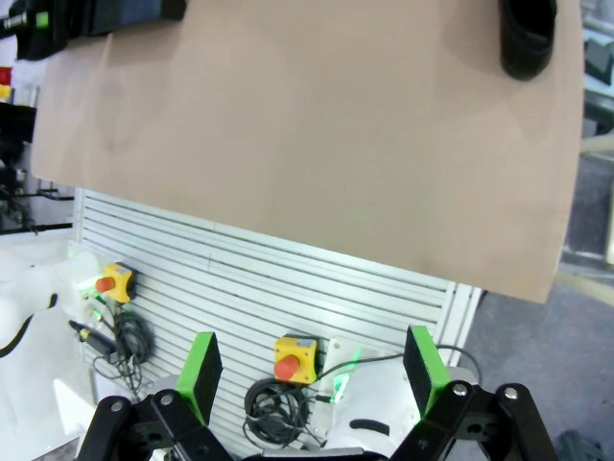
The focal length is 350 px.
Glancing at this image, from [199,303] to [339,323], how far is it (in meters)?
0.321

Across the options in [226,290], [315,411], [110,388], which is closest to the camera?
[315,411]

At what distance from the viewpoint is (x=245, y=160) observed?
1.707 feet

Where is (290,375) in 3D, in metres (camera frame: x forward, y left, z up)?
(0.580, 0.032, -0.242)

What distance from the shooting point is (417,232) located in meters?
0.449

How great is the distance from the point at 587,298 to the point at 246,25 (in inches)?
58.79

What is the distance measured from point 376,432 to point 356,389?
0.409 ft

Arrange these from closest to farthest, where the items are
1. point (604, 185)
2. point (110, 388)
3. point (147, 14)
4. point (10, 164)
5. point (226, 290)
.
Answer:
point (147, 14)
point (226, 290)
point (110, 388)
point (604, 185)
point (10, 164)

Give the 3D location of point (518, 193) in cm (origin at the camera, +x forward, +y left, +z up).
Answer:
(39.8, -27.5, 5.7)

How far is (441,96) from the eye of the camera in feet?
1.365

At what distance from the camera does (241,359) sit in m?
0.729

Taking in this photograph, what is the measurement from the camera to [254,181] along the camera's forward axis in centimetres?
51.9

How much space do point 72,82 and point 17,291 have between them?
20.11 inches

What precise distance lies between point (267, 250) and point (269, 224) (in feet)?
0.535

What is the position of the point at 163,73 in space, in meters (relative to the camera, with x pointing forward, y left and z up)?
(0.556, 0.267, 0.301)

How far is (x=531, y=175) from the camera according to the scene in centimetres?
38.9

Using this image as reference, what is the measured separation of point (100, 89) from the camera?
61.9 centimetres

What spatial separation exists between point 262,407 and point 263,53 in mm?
684

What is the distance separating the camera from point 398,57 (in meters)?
0.427

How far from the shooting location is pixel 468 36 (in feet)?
1.279

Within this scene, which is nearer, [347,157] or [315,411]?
[347,157]

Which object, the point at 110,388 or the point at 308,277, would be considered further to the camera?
the point at 110,388

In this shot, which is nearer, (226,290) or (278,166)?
(278,166)
